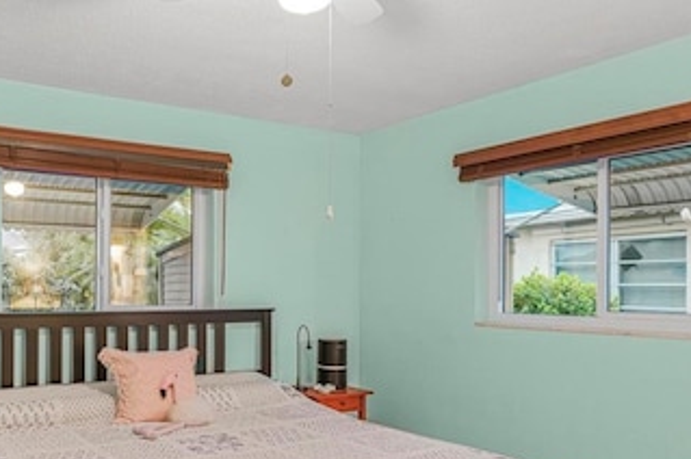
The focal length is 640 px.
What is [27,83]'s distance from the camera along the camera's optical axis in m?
3.28

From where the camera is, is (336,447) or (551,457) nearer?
(336,447)

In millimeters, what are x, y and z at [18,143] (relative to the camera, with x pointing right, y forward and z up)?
(-1725, 3151, 461)

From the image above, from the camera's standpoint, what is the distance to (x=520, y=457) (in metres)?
3.64

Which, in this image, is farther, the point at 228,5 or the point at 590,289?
the point at 590,289

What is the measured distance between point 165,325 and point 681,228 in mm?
2658

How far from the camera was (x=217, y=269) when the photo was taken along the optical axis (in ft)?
13.1

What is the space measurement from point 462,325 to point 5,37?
294 cm

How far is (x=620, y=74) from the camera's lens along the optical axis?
3.44m

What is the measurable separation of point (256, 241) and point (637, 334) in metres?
2.17

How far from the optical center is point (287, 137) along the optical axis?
4427 mm

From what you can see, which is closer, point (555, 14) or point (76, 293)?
point (555, 14)

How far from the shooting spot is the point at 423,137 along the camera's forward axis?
4.38m

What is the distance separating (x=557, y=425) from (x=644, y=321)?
2.19 feet

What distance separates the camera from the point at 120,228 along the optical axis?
3.69 m

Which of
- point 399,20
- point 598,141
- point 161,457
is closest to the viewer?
point 161,457

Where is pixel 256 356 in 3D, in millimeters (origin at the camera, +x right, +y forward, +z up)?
(-592, 4101, -832)

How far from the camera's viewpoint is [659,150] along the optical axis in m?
3.42

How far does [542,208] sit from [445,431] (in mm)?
1436

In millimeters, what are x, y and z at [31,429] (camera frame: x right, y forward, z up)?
(-1444, 2663, -923)

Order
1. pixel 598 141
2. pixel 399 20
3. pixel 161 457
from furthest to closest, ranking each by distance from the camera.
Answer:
pixel 598 141 → pixel 399 20 → pixel 161 457

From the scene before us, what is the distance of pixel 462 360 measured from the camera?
158 inches

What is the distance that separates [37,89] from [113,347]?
1500 millimetres
